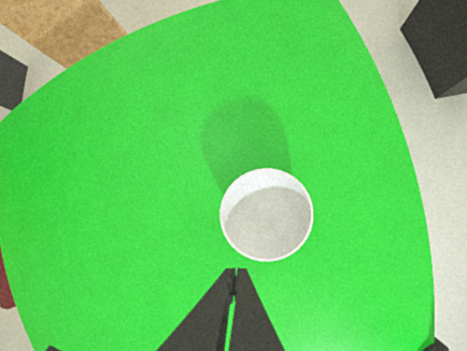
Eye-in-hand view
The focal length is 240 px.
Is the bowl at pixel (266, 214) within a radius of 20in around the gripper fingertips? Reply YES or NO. YES.
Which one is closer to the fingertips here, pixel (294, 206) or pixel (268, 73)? pixel (294, 206)
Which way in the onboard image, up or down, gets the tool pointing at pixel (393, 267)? down
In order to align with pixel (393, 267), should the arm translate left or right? right
